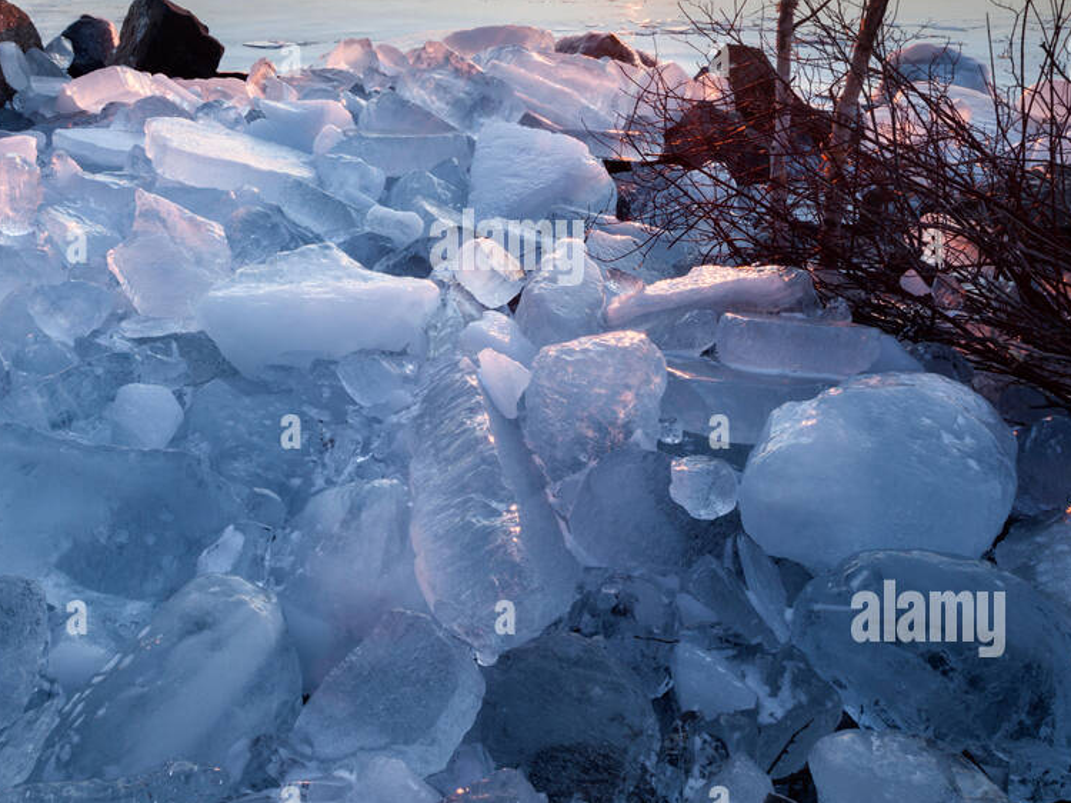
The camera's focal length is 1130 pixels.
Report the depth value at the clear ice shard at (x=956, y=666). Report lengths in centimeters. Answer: 113.7 cm
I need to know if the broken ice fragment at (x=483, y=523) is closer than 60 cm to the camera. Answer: No
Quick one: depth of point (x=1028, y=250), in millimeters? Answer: 1513 mm
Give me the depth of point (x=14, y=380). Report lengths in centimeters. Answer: 163.4 cm
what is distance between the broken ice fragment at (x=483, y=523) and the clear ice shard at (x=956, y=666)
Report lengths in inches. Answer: 20.4 in
